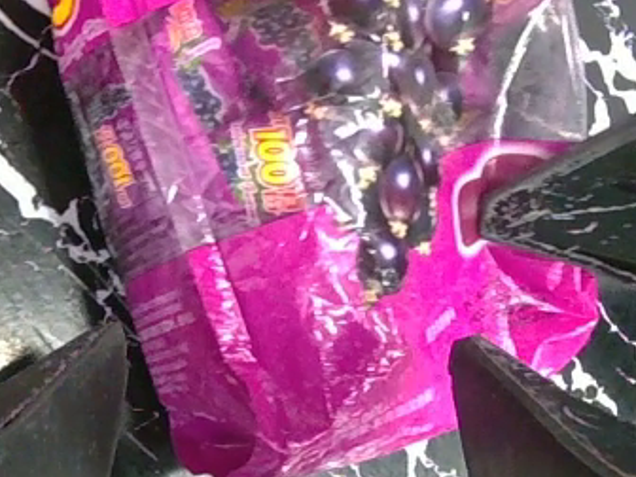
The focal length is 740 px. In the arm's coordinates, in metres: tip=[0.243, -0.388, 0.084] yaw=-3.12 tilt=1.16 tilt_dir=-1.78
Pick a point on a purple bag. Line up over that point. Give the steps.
Purple bag: pixel (318, 42)
Where the gripper would land: (285, 354)
Error right in the picture: about 0.000 m
Error up in the picture: about 0.064 m
Picture right, in the arm's axes = (cos(yaw), sin(yaw)) = (cos(-3.12), sin(-3.12)) = (-1.000, -0.022)
Picture up, in the arm's axes = (-sin(yaw), cos(yaw)) = (0.022, -1.000)
Move = error right * picture right + error up * picture up = 0.000 * (-1.000, -0.022) + 0.064 * (0.022, -1.000) = (0.001, -0.064) m
Target = tip + move = (0.243, -0.388) + (0.001, -0.064) = (0.244, -0.452) m
Length of the move = sqrt(0.001^2 + (-0.064)^2) = 0.064 m
Lined up already (within 0.02 m)? 0.064 >= 0.02, so no
